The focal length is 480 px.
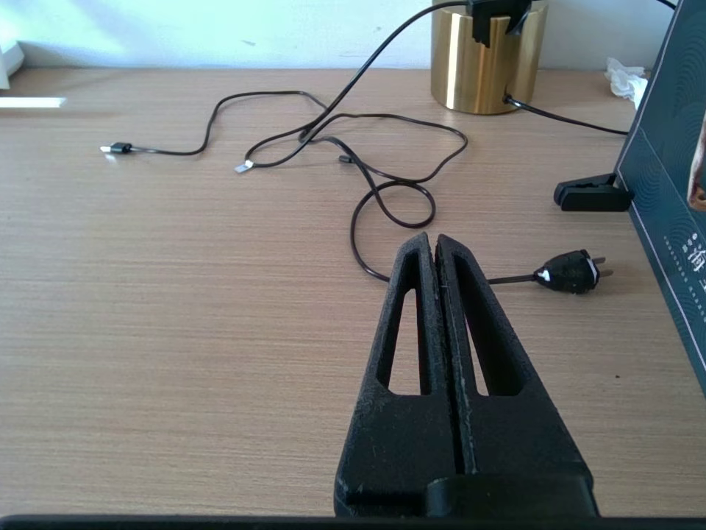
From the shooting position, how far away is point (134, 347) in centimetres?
33.5

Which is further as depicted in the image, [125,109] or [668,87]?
[125,109]

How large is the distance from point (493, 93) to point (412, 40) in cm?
14.4

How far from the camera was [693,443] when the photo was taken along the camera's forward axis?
25.4 cm

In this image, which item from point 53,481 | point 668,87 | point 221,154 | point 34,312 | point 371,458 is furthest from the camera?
point 221,154

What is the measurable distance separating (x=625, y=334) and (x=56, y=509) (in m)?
0.35

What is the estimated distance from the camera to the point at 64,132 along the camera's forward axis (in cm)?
54.0

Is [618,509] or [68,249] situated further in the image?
[68,249]

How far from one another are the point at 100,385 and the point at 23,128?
387 mm

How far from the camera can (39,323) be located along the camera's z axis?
358mm

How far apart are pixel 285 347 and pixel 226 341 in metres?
0.04

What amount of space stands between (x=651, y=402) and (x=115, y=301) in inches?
14.70

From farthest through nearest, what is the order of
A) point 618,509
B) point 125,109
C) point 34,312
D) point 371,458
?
point 125,109, point 34,312, point 618,509, point 371,458

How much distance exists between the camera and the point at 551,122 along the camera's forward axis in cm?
48.2

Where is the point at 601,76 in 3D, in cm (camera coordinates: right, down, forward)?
(29.6, -22.4, 53.6)

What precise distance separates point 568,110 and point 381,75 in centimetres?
22.5

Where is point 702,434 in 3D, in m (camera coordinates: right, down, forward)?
(0.205, 0.099, 0.257)

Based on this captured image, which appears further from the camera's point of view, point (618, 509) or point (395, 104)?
point (395, 104)

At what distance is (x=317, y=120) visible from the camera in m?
0.51

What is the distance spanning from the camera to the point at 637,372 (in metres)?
0.29

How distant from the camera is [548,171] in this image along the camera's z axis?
42.8 cm

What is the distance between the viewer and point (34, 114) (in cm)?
57.5

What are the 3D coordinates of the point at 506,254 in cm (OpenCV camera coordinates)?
(12.1, -0.8, 36.3)
